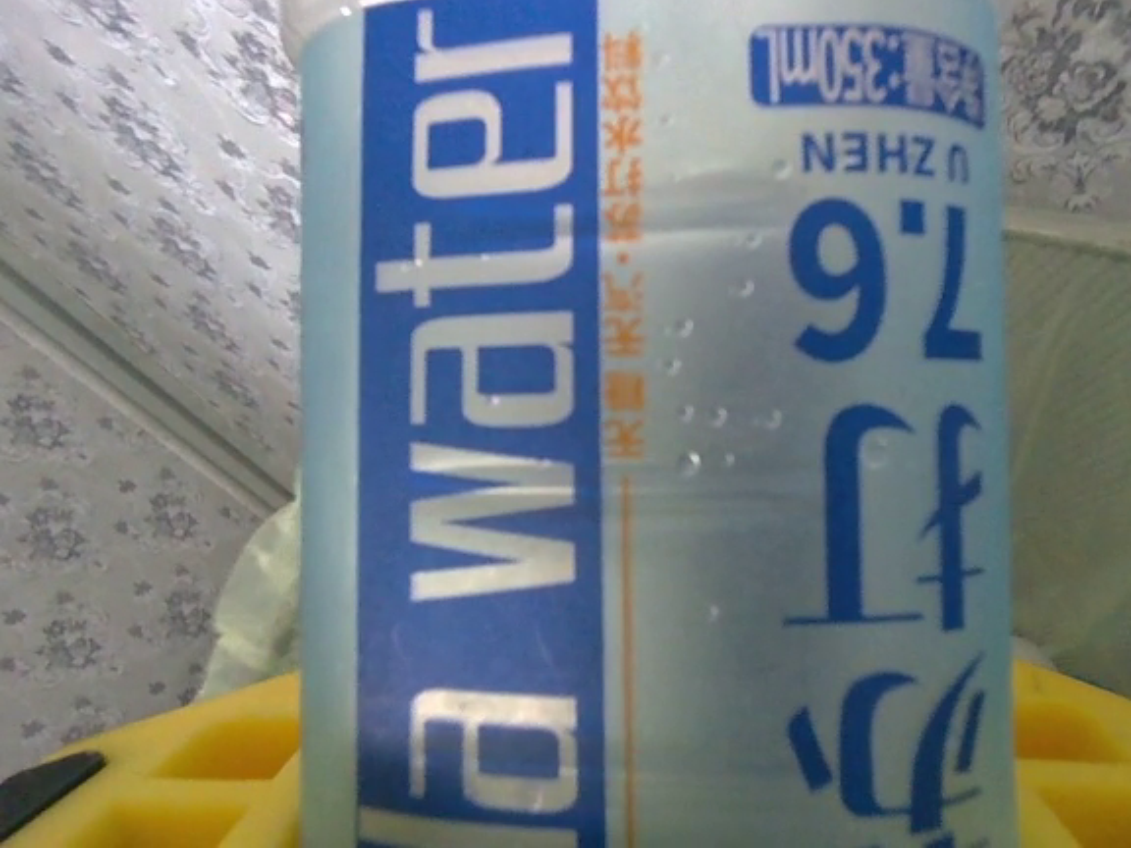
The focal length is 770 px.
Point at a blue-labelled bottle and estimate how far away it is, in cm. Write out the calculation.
Pixel: (648, 399)
Edges: (304, 404), (1003, 402)
Size in the image = √((1003 - 304)² + (404 - 402)²) = 699 px
Real size ≈ 5.2 cm
Distance = focal length × real size / size in the image = 770 × 5.2 / 699 = 5.7 cm
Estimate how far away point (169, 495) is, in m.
0.650
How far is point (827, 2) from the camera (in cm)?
5.2
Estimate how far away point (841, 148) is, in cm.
5.3
